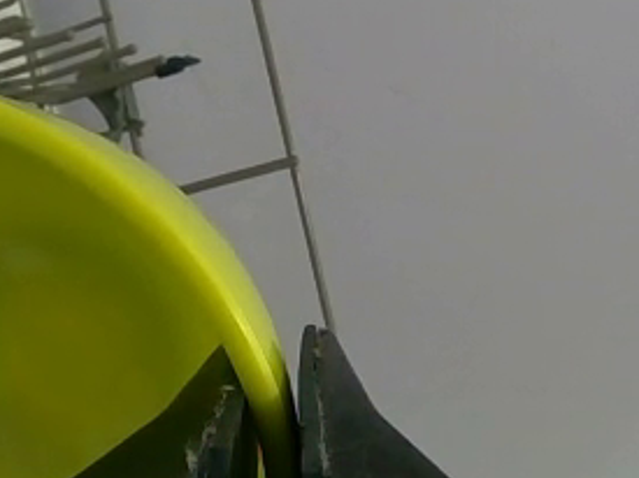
The photo places the point at (326,8) at a depth of 55.3 centimetres.
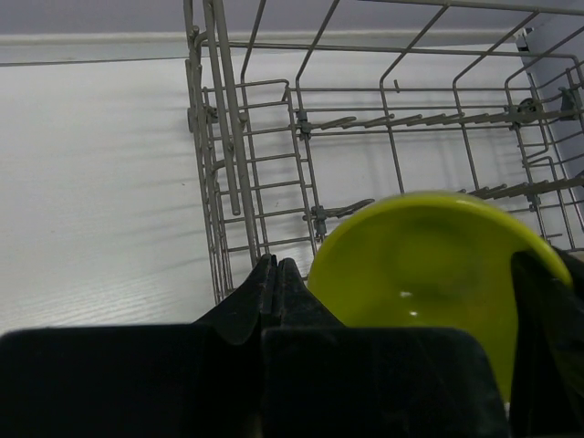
The photo places the point at (401,188) at a depth of 42.9 centimetres.
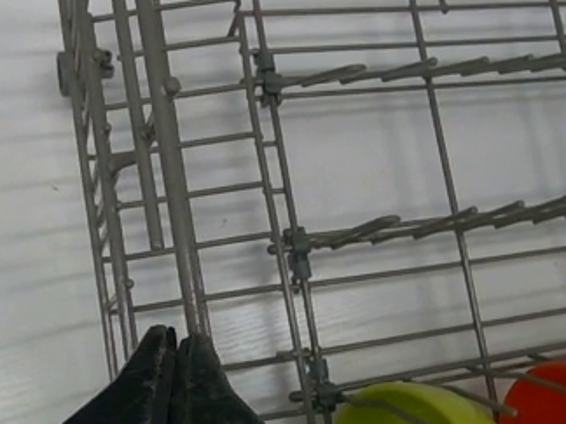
The photo places the point at (521,391) at a depth of 39.1 centimetres.
